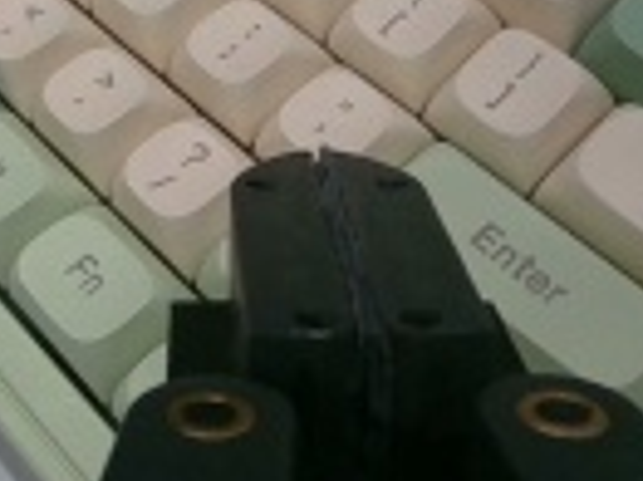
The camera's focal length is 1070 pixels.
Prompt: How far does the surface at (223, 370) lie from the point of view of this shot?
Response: 3.2 in.

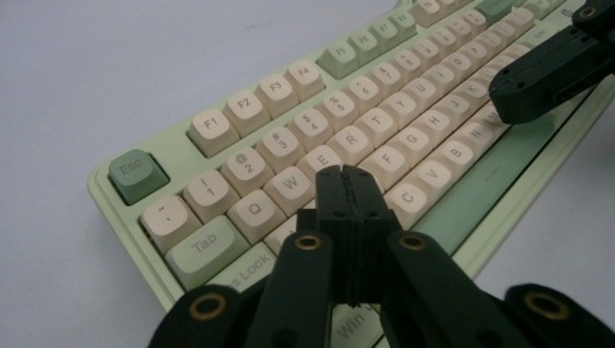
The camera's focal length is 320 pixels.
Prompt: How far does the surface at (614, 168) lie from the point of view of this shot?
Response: 7.3 in.

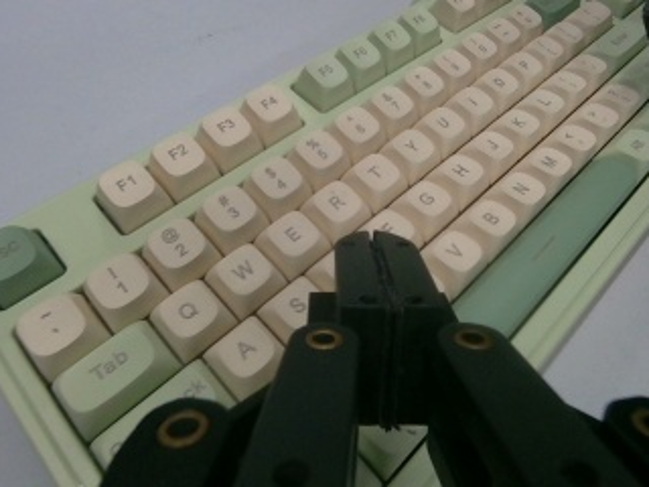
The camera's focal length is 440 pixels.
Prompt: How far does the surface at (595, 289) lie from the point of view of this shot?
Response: 5.5 in.

